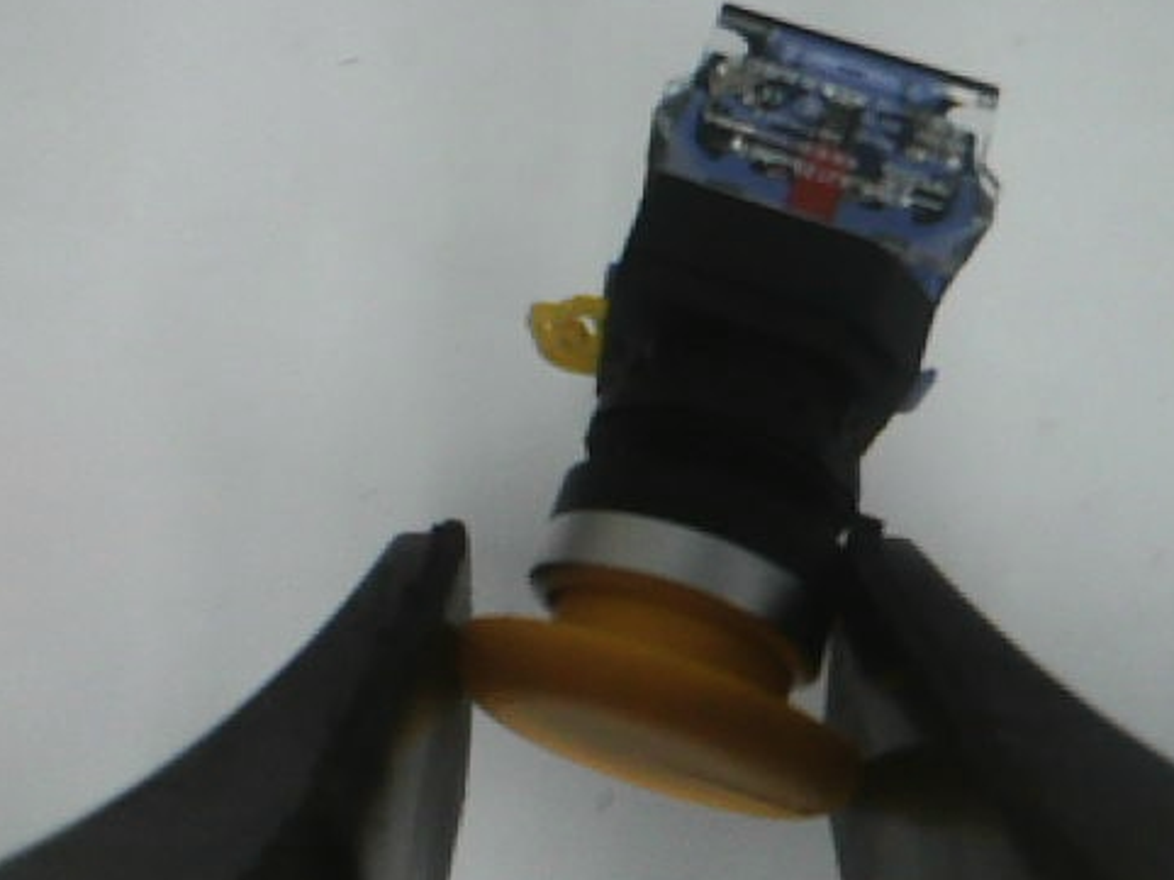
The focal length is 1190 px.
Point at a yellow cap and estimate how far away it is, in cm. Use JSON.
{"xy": [653, 683], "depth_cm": 9.7}
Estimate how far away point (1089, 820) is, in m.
0.069
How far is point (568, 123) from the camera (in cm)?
21.4
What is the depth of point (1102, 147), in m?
0.207
